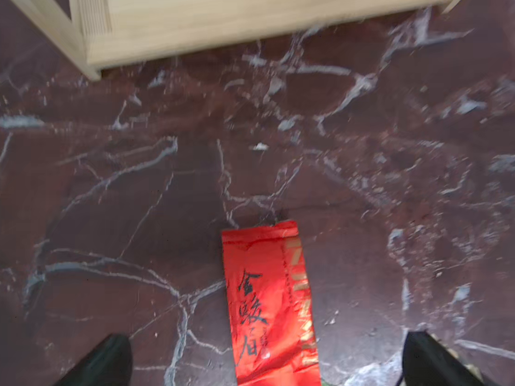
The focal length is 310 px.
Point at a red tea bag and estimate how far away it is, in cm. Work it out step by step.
Location: (268, 283)
Edge pixels: (230, 317), (310, 308)
Span in the image = sqrt((310 - 230)^2 + (317 - 308)^2) = 81 px
True span ≈ 5.3 cm
Distance = focal length * true span / span in the image = 310 * 5.3 / 81 = 20.3 cm
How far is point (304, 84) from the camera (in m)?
0.253
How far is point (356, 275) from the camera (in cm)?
23.2
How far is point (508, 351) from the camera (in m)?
0.230
